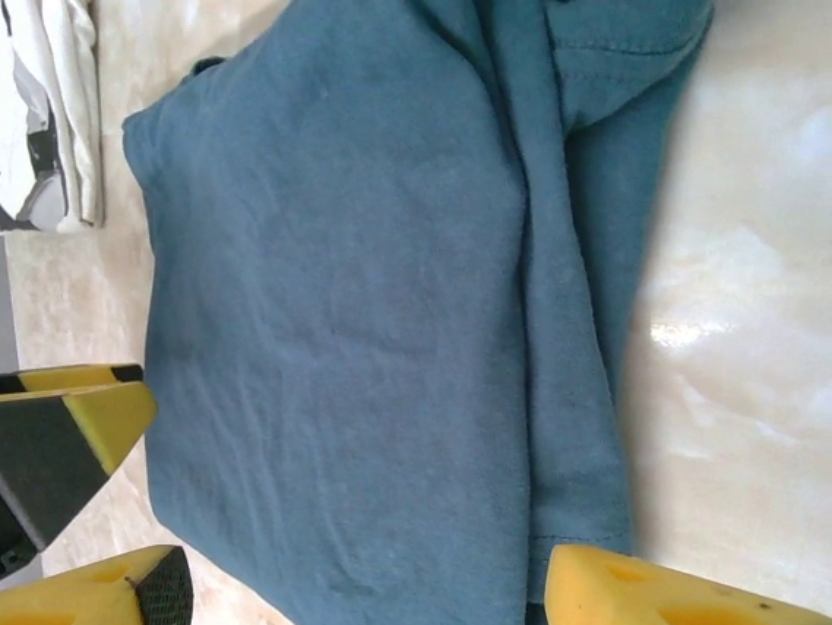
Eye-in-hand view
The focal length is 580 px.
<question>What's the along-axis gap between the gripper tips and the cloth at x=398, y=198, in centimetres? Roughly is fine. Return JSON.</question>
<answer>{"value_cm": 10}</answer>
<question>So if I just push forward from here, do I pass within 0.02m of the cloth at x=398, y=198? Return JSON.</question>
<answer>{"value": false}</answer>
